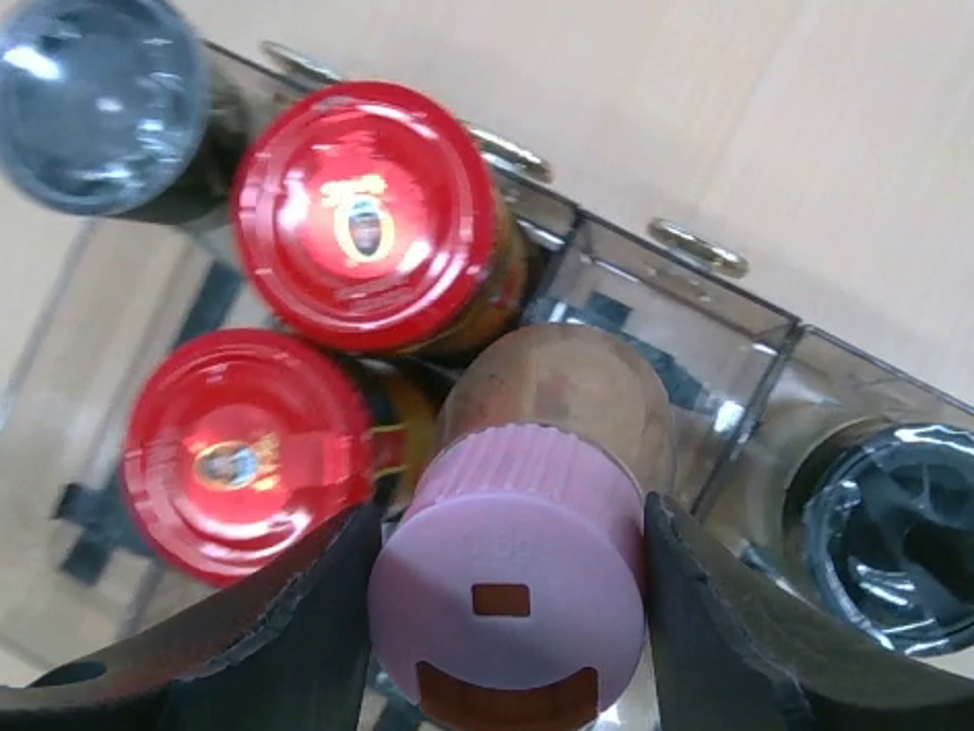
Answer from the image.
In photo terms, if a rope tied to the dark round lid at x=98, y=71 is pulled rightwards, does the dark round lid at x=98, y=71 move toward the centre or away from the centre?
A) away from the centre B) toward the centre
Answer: B
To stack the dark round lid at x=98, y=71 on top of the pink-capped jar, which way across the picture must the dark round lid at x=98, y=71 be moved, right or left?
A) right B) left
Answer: A
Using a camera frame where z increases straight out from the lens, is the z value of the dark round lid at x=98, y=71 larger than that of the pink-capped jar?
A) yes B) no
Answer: A
